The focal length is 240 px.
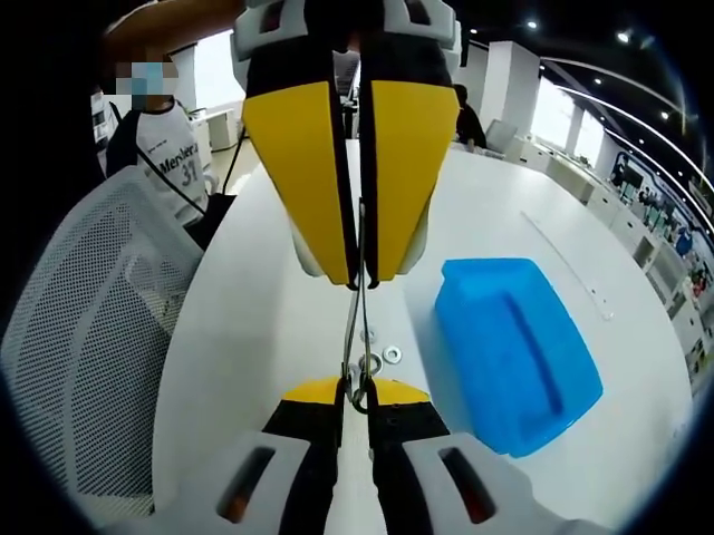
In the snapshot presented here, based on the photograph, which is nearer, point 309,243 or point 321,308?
point 309,243

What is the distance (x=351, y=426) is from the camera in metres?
0.141

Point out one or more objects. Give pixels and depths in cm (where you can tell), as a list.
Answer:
- mesh chair (89, 333)
- blue container (513, 346): 18.8 cm
- person (156, 134)

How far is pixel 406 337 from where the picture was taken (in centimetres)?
19.8

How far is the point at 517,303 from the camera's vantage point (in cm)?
22.2

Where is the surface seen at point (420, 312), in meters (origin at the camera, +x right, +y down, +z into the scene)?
(0.057, 0.038, 0.218)

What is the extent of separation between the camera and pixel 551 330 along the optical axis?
0.170 meters

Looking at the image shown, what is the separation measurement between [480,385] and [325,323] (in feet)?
0.449

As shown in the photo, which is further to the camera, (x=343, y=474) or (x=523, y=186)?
(x=523, y=186)

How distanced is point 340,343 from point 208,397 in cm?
12.3

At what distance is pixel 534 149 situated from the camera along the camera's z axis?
2162 mm

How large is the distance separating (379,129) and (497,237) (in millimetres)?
355

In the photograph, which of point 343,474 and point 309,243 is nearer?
point 309,243

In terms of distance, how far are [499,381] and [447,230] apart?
225 millimetres

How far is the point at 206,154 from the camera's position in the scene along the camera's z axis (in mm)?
2531

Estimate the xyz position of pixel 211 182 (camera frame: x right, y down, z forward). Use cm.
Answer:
(-65.6, -39.8, 84.0)

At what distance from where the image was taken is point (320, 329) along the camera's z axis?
0.198 metres

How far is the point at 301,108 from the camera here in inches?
1.57
